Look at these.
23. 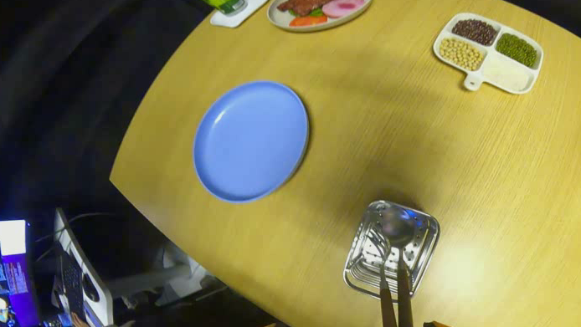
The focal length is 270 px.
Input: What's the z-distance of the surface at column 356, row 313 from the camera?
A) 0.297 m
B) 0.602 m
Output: A
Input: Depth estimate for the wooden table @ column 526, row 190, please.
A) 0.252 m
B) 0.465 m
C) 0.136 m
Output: A
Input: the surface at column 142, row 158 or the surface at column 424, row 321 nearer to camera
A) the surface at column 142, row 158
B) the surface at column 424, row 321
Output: B
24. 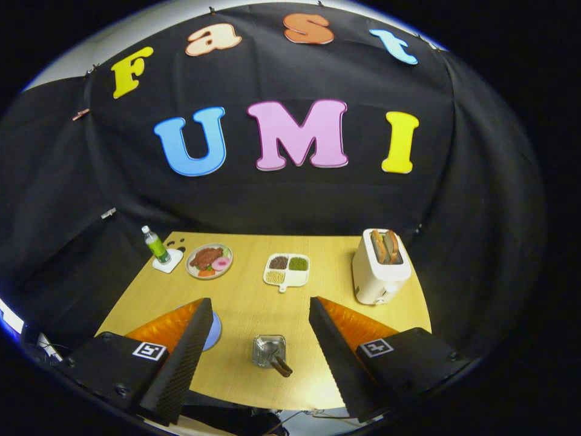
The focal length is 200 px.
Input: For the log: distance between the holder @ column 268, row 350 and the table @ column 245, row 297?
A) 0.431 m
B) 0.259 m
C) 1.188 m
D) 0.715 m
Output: B
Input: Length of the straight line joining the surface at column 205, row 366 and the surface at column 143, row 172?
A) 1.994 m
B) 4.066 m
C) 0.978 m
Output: C
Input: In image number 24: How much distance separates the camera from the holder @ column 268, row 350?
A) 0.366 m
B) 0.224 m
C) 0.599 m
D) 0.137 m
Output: A
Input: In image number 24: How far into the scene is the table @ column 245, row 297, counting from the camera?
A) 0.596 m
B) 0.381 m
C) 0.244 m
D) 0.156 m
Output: A
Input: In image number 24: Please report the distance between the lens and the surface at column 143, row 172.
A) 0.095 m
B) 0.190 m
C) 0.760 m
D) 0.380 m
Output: C
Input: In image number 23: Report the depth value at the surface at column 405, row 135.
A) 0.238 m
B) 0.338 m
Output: B
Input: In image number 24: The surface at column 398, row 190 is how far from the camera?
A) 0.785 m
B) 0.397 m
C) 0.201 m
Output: A
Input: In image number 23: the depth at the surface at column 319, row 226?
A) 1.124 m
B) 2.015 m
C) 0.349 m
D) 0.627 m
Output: C
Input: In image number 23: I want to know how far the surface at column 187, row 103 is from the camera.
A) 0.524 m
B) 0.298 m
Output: A
